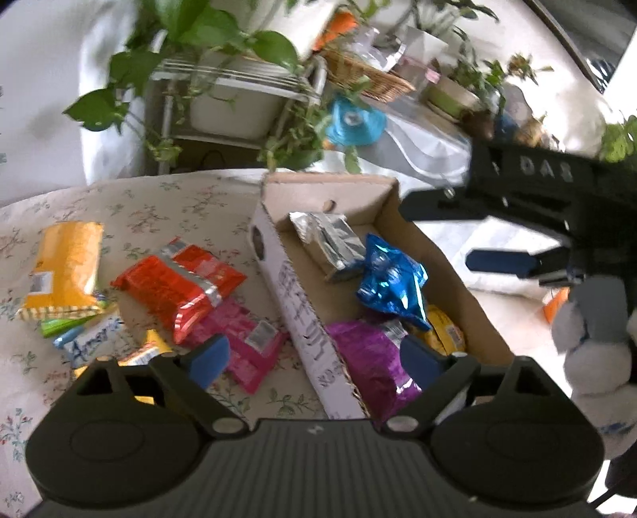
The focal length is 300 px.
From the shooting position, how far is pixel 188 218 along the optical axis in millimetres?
332

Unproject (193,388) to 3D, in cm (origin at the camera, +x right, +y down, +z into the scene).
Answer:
(-3.4, 3.4, 7.3)

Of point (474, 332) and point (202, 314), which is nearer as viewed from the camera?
point (202, 314)

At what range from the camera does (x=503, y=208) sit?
10.0 cm

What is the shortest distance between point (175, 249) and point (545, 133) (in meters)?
0.878

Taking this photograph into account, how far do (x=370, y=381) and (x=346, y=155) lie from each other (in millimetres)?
394

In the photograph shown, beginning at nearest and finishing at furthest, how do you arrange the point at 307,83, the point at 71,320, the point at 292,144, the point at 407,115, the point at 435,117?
the point at 71,320 → the point at 307,83 → the point at 292,144 → the point at 407,115 → the point at 435,117

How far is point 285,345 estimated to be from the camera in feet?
0.863

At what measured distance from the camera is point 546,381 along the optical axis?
0.066 meters

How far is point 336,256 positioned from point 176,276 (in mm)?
158

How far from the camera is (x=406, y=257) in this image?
0.942ft

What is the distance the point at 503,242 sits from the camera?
2.409 feet

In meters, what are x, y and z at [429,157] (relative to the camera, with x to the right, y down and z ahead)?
(0.217, -0.209, 0.509)

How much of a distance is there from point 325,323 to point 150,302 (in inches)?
6.43

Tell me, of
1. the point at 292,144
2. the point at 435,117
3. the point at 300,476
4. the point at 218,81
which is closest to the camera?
the point at 300,476

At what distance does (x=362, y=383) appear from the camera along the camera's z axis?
9.24 inches

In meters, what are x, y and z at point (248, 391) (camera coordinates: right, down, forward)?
(-0.052, 0.096, 0.214)

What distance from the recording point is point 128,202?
31.7 cm

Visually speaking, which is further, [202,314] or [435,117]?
[435,117]

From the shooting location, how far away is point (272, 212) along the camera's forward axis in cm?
30.8

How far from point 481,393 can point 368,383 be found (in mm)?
161

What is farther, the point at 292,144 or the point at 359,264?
the point at 292,144

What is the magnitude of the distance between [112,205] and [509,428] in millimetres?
410
